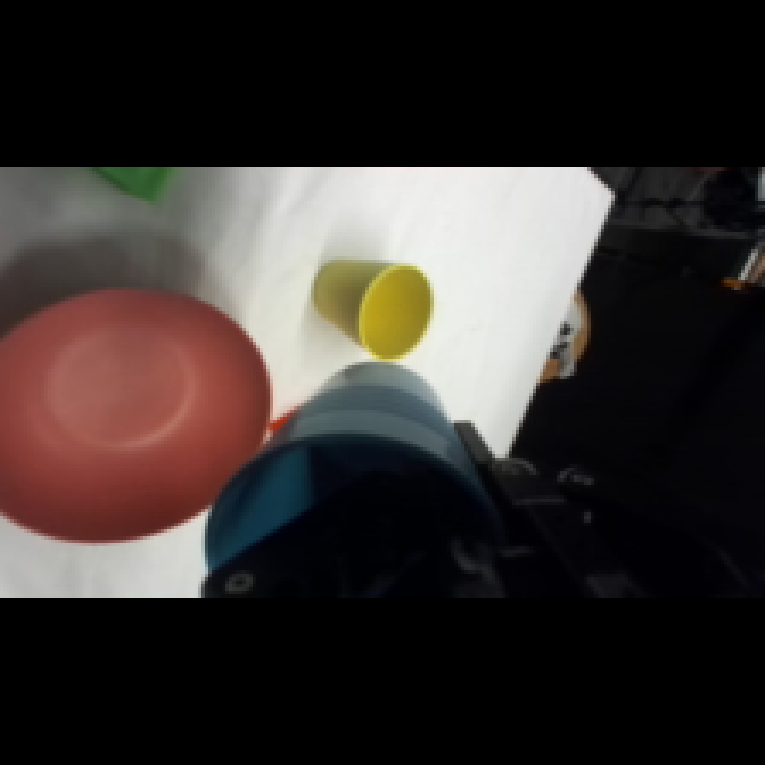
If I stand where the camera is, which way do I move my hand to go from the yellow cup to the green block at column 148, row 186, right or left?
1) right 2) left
2) left
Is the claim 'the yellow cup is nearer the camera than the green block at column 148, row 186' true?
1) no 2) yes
1) no
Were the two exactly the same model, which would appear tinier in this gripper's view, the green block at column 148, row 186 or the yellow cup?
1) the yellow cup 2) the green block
1) the yellow cup
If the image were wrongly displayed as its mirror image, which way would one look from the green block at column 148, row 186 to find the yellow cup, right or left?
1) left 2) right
1) left
